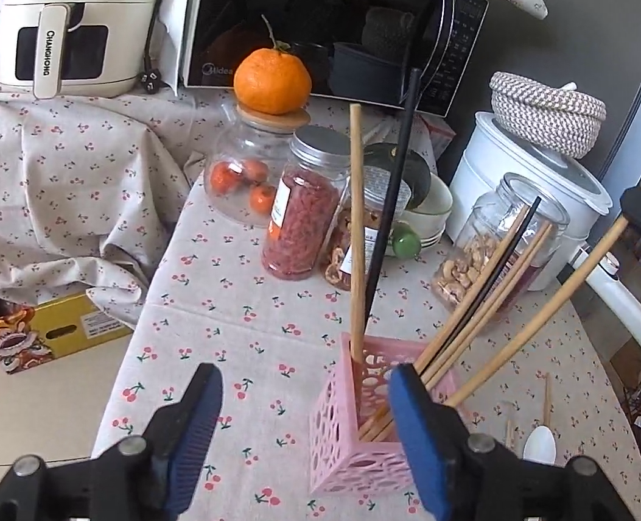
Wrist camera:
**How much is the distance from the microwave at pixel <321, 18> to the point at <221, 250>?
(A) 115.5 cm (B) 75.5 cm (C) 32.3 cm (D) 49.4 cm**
(C) 32.3 cm

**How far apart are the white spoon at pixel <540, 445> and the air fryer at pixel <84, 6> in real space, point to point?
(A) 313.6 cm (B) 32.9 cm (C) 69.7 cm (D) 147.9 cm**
(C) 69.7 cm

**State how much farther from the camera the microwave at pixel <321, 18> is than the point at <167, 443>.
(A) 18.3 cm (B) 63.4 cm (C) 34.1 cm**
(C) 34.1 cm

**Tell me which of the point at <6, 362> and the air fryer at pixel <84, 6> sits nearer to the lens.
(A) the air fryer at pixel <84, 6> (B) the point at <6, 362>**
(A) the air fryer at pixel <84, 6>

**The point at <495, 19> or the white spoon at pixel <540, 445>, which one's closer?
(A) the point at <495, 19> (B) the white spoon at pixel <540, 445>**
(B) the white spoon at pixel <540, 445>

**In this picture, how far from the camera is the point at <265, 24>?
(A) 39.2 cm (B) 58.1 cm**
(A) 39.2 cm

